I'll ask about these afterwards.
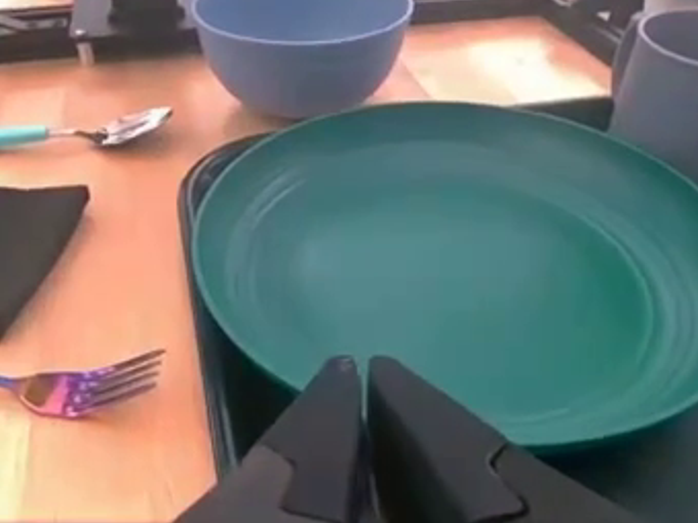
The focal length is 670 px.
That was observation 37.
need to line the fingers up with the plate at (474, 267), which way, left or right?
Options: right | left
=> right
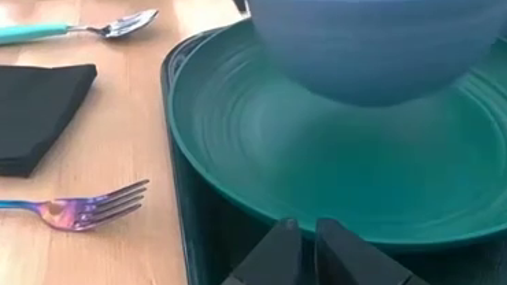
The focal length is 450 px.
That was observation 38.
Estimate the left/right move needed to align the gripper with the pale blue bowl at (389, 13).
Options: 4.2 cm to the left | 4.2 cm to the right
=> 4.2 cm to the right
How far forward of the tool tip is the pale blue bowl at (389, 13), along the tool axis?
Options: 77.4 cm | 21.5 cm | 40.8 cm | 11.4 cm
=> 11.4 cm
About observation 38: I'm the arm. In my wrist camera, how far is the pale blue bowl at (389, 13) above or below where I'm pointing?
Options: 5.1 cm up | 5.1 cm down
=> 5.1 cm up
